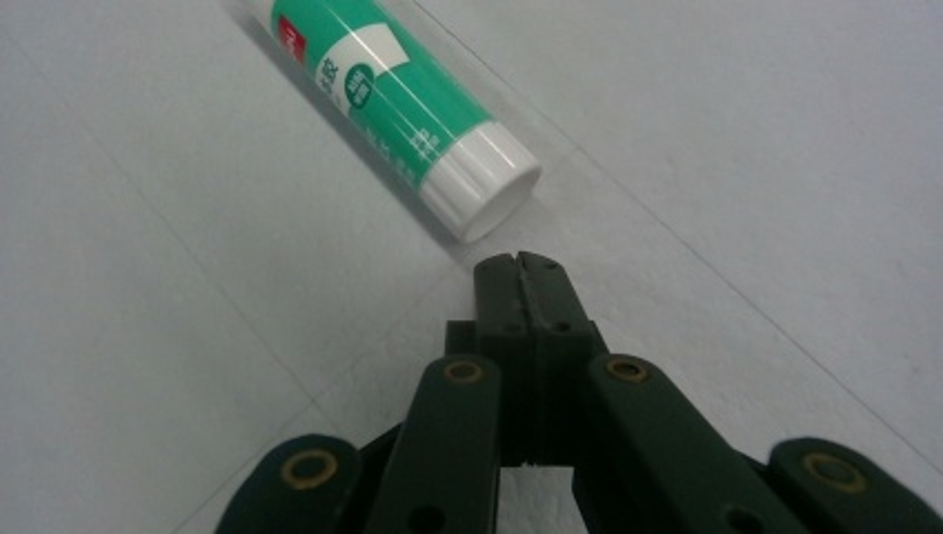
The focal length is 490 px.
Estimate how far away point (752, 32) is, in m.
0.126
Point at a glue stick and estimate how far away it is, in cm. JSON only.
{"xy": [390, 105], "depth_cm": 10.5}
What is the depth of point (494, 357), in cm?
7.7
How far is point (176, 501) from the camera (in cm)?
11.9
